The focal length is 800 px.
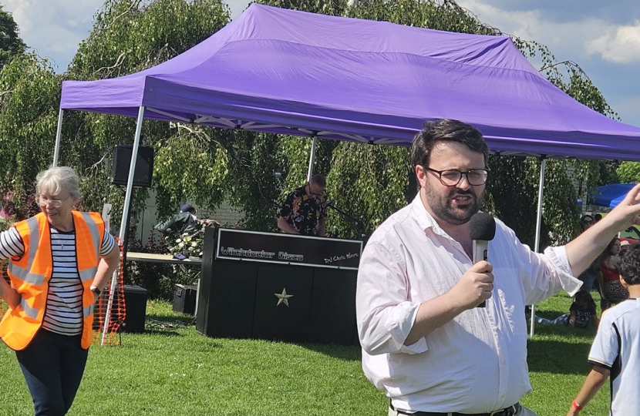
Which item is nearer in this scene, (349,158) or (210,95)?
(210,95)

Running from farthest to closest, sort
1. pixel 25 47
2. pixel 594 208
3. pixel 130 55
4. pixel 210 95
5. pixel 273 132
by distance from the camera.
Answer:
pixel 25 47 > pixel 594 208 > pixel 130 55 > pixel 273 132 > pixel 210 95

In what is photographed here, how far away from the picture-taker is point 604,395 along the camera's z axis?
7949mm

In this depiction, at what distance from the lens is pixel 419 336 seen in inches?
96.2

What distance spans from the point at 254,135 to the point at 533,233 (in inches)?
229

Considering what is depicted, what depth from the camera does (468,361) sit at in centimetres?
259

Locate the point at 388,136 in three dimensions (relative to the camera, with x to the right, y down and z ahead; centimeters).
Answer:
(74, -78, 869)

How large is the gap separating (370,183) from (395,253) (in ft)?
34.9

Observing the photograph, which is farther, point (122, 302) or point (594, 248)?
point (122, 302)

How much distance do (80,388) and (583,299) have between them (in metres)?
8.49

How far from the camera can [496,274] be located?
273 centimetres

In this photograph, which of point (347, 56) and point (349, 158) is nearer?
point (347, 56)

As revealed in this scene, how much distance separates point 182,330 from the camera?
9.91 meters

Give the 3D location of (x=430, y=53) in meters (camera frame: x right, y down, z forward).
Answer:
(1.51, -2.11, 10.89)

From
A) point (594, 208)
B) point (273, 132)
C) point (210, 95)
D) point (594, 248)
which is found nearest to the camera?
point (594, 248)

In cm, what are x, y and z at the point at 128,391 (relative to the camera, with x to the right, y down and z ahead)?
(-161, 155, 673)

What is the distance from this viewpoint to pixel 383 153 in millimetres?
13656

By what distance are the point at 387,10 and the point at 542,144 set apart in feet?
23.9

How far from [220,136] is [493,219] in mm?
13390

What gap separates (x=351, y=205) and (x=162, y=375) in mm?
6739

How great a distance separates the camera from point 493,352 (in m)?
2.62

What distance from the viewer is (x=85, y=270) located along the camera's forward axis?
14.6ft

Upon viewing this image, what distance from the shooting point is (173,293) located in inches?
523
